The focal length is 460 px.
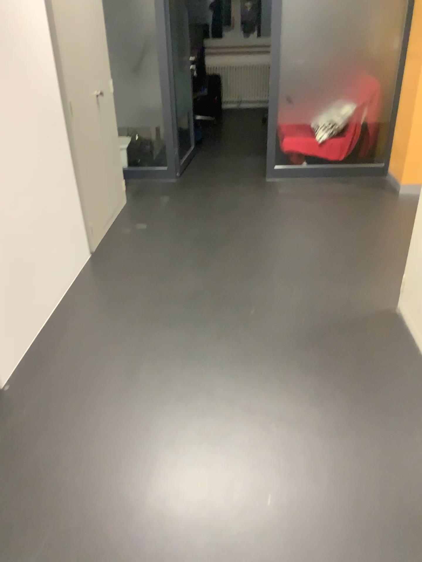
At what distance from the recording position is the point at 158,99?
4297mm

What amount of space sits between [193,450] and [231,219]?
2.33 m

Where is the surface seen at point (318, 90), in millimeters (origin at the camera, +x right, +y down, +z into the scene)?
(981, -1671, 4188)

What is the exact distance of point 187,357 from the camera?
2.24 metres

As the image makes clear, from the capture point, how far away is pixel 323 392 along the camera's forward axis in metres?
2.00

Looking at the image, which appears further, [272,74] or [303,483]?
[272,74]

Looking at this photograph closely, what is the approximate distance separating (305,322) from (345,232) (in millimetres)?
1269

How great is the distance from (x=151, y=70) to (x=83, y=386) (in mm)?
3155

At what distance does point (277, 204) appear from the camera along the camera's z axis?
13.4 feet

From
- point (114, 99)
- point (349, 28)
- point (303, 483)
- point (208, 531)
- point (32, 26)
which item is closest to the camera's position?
point (208, 531)

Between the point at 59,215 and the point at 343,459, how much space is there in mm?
1972

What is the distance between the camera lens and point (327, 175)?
4.58m

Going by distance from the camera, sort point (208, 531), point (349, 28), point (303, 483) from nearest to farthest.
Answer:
point (208, 531)
point (303, 483)
point (349, 28)

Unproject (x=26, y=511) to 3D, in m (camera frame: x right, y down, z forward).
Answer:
(-0.61, 0.79, 1.55)

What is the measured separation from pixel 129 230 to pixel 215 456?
226 centimetres

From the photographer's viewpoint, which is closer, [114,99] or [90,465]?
[90,465]

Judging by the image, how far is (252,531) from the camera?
146cm

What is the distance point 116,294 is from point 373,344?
147 cm

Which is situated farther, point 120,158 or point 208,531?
point 120,158

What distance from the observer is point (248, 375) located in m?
2.11

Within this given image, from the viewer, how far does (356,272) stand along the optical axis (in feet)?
9.63

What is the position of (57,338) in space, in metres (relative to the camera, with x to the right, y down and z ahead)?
(-0.79, 0.33, 2.40)

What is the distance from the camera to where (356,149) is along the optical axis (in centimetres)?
444
